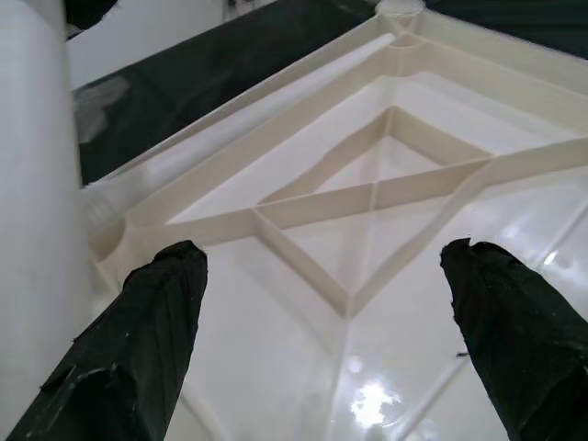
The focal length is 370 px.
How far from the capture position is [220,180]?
0.844ft

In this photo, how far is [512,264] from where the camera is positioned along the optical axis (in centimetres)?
8.0

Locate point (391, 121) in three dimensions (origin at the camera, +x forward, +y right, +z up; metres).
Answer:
(0.281, 0.075, 0.076)

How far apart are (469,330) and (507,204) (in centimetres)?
17.8

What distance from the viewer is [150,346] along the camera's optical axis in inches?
2.62

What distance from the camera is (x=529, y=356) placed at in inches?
2.55

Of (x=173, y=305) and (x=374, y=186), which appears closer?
(x=173, y=305)

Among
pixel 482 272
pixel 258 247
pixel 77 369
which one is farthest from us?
pixel 258 247

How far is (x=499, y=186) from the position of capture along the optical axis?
9.39 inches

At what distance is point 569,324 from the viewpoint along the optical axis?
6.2cm

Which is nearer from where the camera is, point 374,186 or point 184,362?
point 184,362

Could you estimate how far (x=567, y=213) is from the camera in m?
0.232

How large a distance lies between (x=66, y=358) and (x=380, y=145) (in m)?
0.254

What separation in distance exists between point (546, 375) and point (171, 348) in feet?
0.227

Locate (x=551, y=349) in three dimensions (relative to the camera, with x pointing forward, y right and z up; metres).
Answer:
(0.060, 0.043, -0.021)

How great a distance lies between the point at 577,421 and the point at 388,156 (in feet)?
0.747

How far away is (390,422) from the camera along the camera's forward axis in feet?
0.554

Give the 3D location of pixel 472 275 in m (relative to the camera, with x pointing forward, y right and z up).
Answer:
(0.085, 0.041, -0.013)

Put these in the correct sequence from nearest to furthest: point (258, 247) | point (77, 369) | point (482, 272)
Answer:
point (77, 369) < point (482, 272) < point (258, 247)

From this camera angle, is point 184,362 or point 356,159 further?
point 356,159

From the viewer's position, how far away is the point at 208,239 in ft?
0.754

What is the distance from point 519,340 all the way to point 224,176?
217 millimetres
